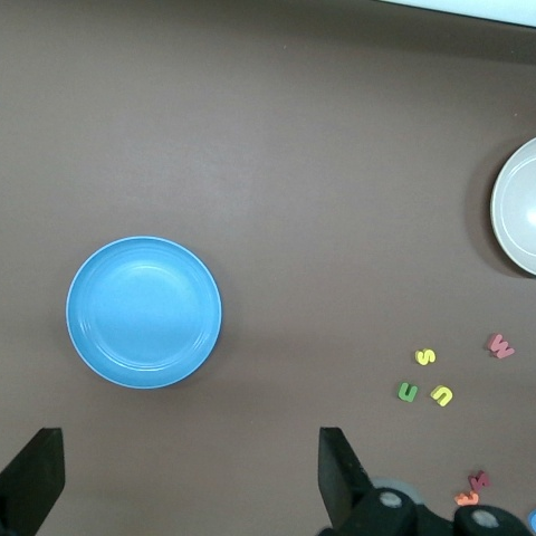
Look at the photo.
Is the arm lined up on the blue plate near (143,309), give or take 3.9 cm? no
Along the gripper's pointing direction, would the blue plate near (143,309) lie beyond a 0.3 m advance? yes
